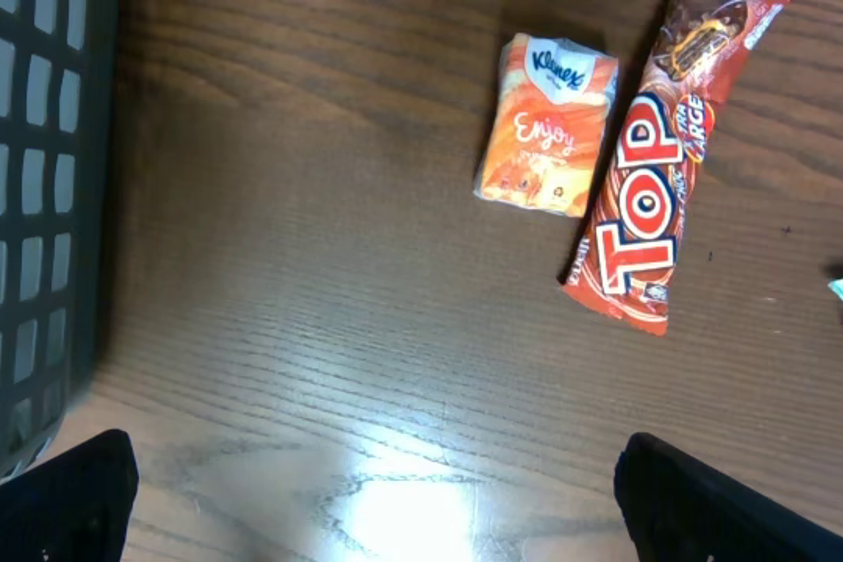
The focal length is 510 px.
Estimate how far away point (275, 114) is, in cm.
26.7
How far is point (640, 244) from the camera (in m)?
0.234
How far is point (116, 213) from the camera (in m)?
0.282
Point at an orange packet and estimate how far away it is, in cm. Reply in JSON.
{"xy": [558, 75], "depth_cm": 22.4}
